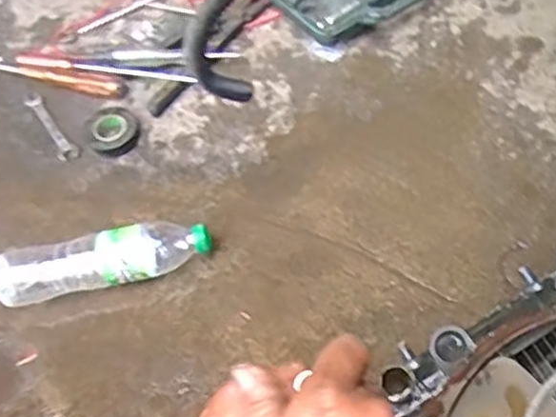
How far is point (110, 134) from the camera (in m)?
0.858
